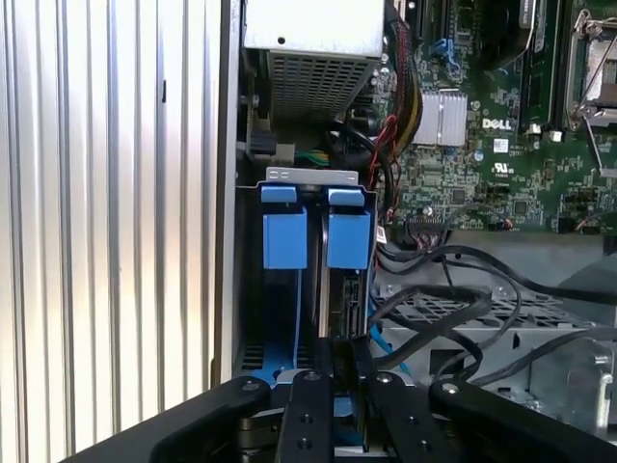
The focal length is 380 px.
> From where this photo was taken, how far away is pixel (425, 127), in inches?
Approximately 12.5 inches.
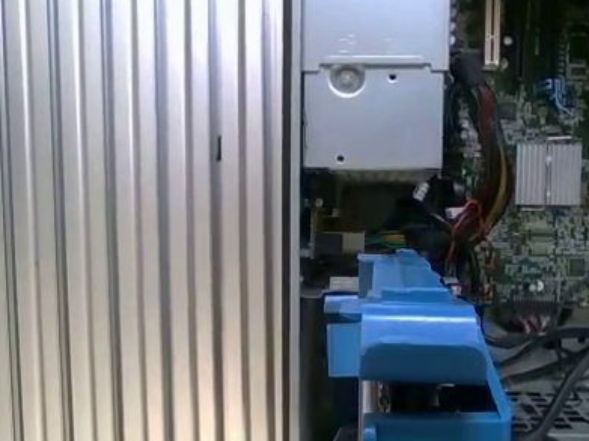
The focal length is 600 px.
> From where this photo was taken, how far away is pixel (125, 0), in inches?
Approximately 17.4 inches.
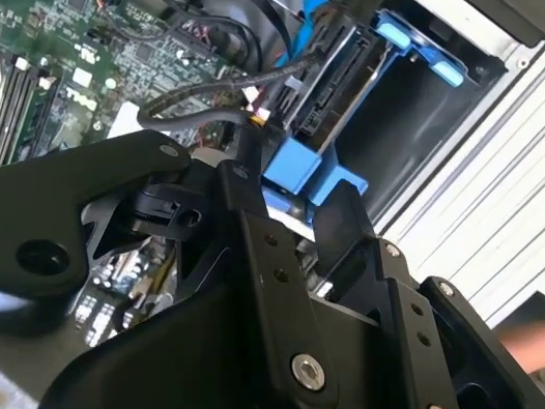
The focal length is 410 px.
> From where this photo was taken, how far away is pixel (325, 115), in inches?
Approximately 8.4 inches.
